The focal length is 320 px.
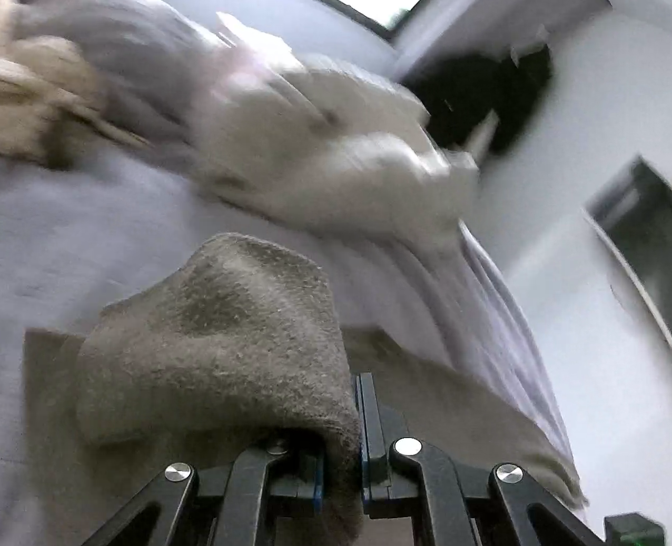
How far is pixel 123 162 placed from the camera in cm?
28.6

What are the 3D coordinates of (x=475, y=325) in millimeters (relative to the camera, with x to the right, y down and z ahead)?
(211, 77, 453)

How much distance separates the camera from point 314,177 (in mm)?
334

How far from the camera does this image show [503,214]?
4.894 ft

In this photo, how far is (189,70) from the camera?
318mm

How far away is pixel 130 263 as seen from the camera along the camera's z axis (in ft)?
0.772

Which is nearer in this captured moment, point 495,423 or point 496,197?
point 495,423

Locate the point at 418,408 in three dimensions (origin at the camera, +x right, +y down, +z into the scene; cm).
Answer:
(8.1, 13.2, 28.9)

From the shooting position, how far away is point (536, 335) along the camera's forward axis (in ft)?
3.839

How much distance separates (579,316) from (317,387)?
1350 millimetres

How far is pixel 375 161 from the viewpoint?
1.077ft

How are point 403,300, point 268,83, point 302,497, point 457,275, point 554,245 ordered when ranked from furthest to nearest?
point 554,245 > point 457,275 > point 403,300 > point 268,83 > point 302,497

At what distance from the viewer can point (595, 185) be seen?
3.515ft

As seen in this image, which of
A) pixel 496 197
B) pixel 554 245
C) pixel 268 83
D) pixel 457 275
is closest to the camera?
pixel 268 83

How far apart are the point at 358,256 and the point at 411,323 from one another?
0.105 meters

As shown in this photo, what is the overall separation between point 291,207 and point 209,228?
0.094 metres

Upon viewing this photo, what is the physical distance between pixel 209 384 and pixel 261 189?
0.933 ft

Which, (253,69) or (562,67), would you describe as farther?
(562,67)

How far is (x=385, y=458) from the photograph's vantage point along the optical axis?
0.235ft

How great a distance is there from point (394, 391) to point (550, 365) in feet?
3.804

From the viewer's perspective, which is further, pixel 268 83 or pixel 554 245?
pixel 554 245

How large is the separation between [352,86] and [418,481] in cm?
46.5

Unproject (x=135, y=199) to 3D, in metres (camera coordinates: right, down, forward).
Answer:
(-0.199, -0.076, 0.272)
